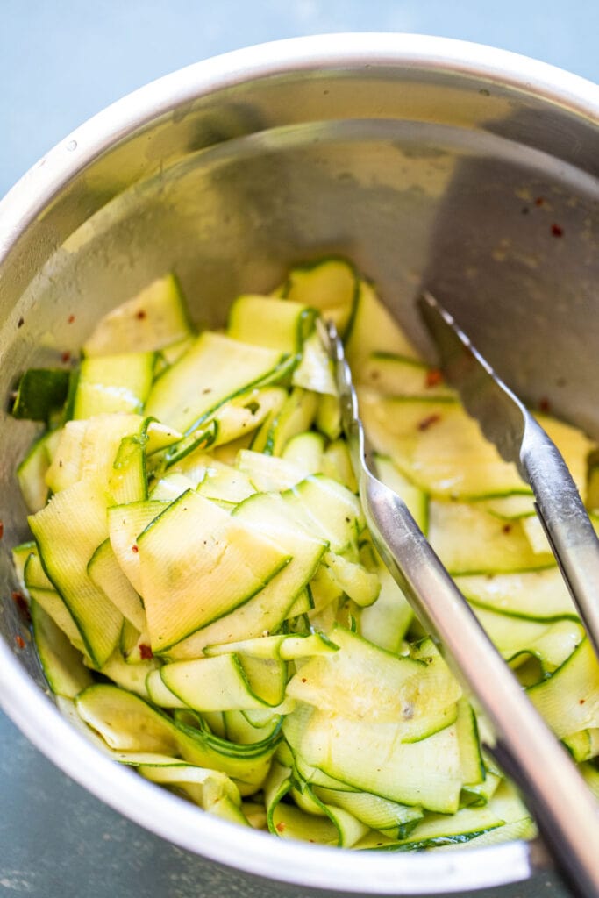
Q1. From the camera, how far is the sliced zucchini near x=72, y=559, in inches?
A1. 18.9 in.

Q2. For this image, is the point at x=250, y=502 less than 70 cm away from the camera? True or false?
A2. True.

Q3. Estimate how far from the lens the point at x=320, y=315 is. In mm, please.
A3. 579 mm.

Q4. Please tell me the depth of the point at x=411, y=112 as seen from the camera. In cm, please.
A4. 51.9 cm.

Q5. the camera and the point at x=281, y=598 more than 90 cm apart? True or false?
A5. False.

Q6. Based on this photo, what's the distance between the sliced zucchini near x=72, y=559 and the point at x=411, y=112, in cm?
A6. 21.4 cm.

